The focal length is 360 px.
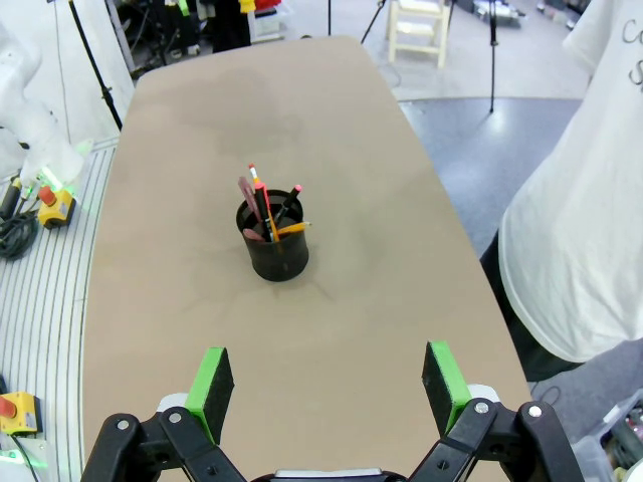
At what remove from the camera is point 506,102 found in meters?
2.270

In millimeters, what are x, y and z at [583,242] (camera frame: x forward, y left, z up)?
(416, -363, 10)

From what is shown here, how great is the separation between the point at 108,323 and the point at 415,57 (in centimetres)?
285.5

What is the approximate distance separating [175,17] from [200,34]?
0.326m

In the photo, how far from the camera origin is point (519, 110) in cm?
222.7

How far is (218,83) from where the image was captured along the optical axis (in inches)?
30.65

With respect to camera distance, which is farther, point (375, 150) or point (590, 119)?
point (375, 150)

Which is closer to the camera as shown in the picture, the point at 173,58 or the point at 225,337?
the point at 225,337

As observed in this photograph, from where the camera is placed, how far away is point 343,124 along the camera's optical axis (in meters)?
0.677

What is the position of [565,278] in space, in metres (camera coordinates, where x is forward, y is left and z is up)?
(0.458, -0.361, -0.043)

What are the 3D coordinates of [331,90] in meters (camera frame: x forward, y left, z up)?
(0.740, -0.020, 0.344)

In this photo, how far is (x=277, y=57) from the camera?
831 mm

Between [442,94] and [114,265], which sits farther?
[442,94]

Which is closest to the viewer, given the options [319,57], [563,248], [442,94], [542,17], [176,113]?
[563,248]

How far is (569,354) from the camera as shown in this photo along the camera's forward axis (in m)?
0.508

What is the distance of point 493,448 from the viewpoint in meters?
0.089

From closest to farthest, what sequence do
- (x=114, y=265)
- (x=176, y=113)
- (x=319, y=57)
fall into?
1. (x=114, y=265)
2. (x=176, y=113)
3. (x=319, y=57)

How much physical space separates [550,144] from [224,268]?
7.806 feet

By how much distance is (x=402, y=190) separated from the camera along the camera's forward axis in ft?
1.911

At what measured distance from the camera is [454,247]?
0.521m

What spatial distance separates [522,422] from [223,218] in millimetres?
534

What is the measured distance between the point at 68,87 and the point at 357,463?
6.223 feet

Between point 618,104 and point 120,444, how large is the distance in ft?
1.706
